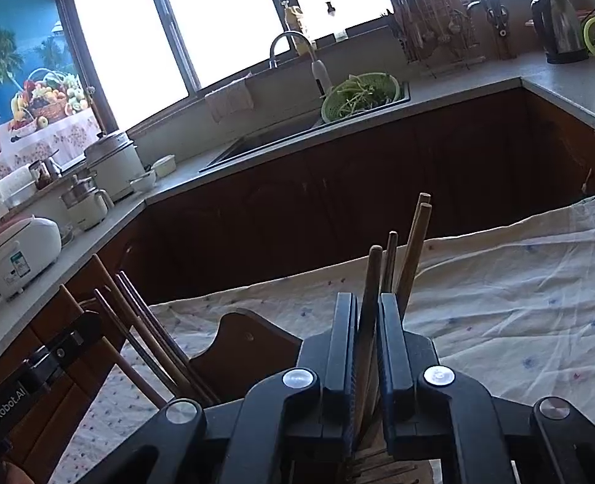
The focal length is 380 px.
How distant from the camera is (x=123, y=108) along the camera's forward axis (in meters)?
2.092

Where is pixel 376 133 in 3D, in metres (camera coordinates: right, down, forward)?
(0.234, -0.326, 1.088)

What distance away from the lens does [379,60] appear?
1.429 metres

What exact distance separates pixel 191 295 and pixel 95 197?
0.584 meters

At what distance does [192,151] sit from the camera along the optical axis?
189.8 cm

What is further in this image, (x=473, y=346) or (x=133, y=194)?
(x=133, y=194)

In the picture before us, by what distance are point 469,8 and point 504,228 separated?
45.55 inches

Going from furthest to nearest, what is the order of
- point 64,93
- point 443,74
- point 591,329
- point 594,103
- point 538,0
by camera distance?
point 64,93 → point 443,74 → point 538,0 → point 594,103 → point 591,329

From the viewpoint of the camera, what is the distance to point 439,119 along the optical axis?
1015 mm

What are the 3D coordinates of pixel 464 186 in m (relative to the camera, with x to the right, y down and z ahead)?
(0.523, -0.169, 1.101)

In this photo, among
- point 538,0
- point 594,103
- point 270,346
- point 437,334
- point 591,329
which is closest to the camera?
point 270,346

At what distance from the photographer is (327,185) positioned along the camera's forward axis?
1223mm

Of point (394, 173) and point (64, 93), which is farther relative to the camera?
point (64, 93)

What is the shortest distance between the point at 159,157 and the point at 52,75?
883 mm

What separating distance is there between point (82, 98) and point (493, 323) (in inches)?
95.64

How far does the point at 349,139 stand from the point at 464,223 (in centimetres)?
47.4

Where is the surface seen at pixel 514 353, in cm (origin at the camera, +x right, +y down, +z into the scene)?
(18.9, 10.5, 28.9)

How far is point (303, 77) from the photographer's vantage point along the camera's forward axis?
5.093 ft

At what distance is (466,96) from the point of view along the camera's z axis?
95.6 centimetres

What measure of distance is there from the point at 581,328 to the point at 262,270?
1270mm

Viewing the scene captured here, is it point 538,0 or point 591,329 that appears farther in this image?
point 538,0

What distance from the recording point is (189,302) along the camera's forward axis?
602 mm

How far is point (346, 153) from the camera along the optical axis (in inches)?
45.08
